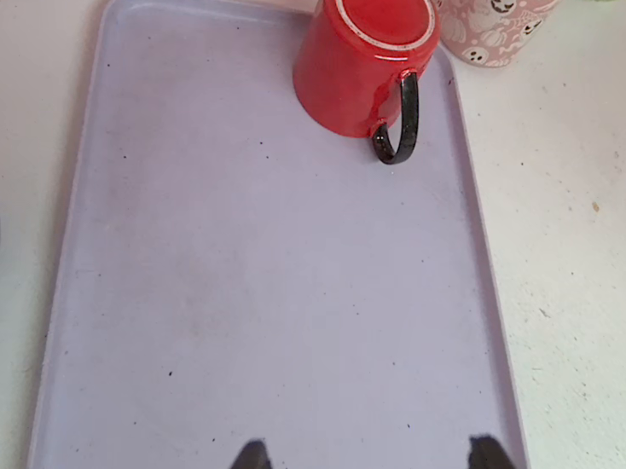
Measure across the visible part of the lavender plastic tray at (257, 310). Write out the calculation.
Actual span ≈ 27.9 cm
Opposite edges: (48, 323), (515, 394)
Apparent span = sqrt((515 - 48)^2 + (394 - 323)^2) = 472 px
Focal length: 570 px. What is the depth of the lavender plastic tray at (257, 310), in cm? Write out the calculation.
Depth = focal length * actual span / apparent span = 570 * 27.9 / 472 = 33.7 cm
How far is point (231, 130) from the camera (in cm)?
39.5
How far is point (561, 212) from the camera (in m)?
0.460
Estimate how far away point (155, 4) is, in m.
0.422
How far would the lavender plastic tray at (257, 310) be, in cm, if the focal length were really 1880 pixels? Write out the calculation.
Depth = focal length * actual span / apparent span = 1880 * 27.9 / 472 = 111.1 cm
